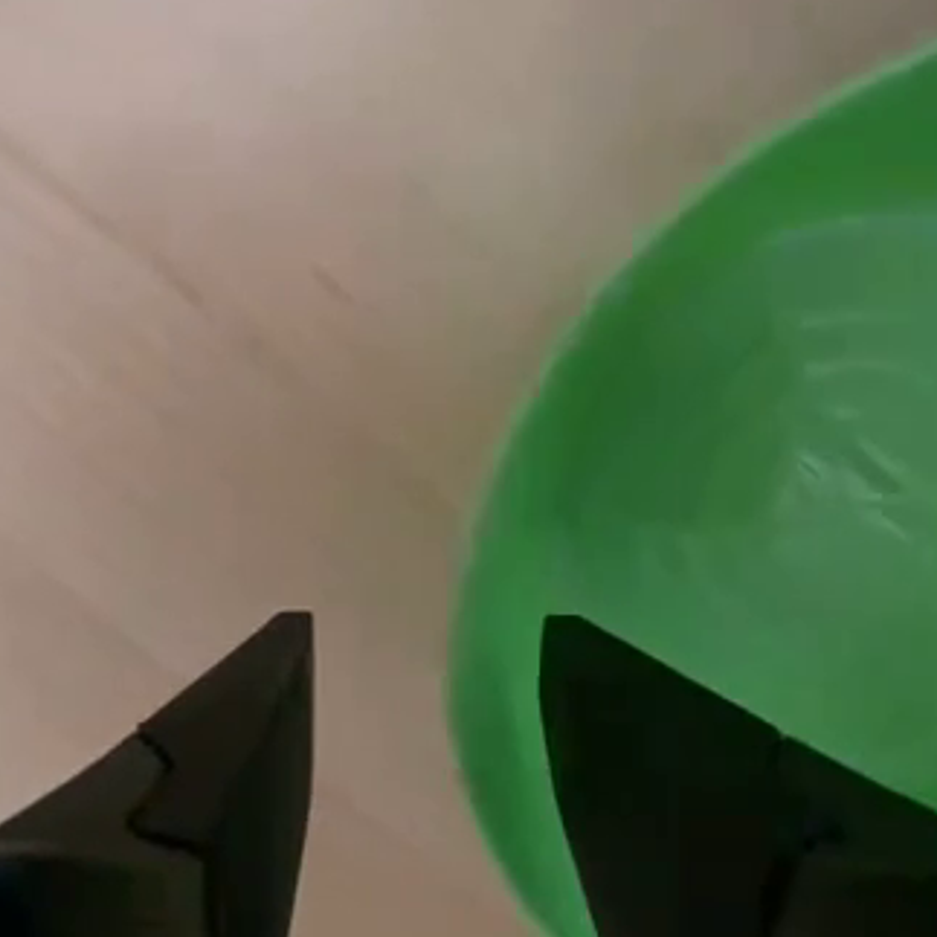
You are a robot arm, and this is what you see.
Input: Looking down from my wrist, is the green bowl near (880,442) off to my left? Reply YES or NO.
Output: NO
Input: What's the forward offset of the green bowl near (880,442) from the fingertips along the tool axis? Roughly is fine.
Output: 0.03 metres
